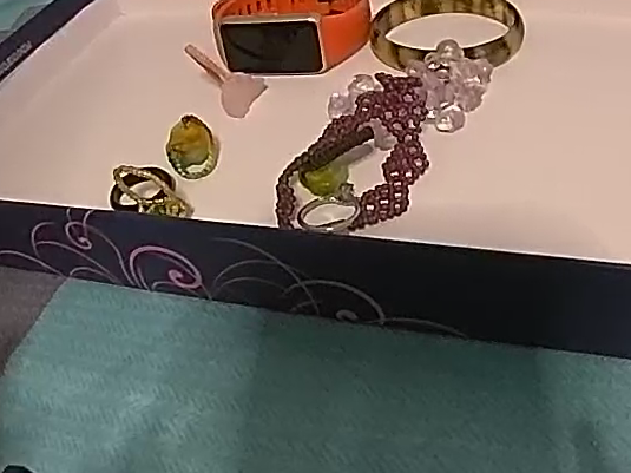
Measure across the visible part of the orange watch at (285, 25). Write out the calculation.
Real span ≈ 6.2 cm
Edge pixels: (215, 31), (370, 20)
Span in pixels = √((370 - 215)² + (31 - 20)²) = 155 px
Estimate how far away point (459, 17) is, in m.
0.297
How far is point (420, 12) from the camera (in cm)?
30.1
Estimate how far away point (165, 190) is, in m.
0.235
